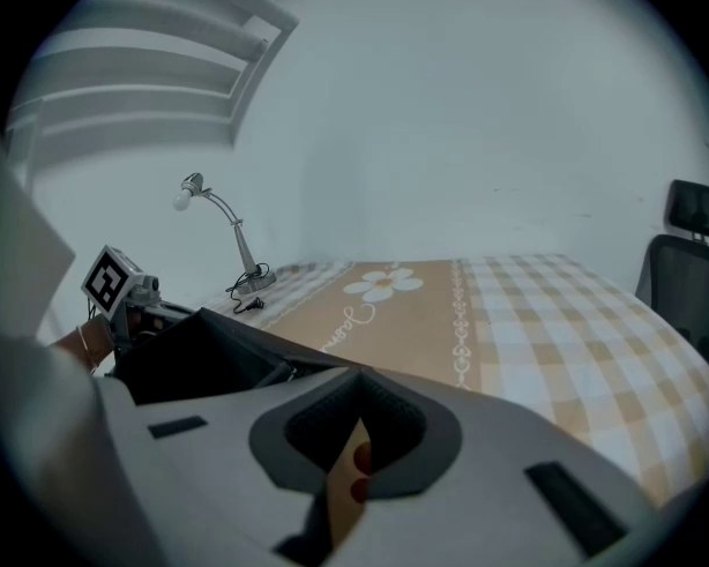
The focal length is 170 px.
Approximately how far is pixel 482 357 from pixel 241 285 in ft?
2.219

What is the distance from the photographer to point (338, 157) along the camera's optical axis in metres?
0.481

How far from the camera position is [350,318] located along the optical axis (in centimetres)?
27.8

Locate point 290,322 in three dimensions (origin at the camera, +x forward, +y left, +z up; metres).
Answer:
(0.302, 0.116, -0.071)

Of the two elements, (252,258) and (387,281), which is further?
(252,258)

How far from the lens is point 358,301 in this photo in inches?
12.81

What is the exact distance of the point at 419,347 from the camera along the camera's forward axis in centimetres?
18.4

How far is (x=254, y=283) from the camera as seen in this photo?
560mm

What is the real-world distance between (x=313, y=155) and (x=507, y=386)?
724mm

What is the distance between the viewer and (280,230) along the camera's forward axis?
2.320ft

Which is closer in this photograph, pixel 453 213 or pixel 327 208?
pixel 453 213

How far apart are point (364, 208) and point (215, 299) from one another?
25.70 inches

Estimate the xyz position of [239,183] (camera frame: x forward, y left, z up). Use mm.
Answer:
(719, 587, 509)

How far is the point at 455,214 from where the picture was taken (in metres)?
0.407

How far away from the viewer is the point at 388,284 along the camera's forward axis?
374 mm

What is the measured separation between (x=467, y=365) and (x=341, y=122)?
670mm

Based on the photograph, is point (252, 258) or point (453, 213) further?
point (252, 258)

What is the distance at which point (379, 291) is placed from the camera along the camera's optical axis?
13.84 inches

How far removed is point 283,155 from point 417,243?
1.985ft

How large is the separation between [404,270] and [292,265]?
19.42 inches

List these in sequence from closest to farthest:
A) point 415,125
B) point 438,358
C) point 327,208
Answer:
point 438,358 → point 415,125 → point 327,208

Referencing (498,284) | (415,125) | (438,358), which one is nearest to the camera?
(438,358)

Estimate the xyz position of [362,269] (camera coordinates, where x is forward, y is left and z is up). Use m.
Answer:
(0.524, -0.023, 0.042)
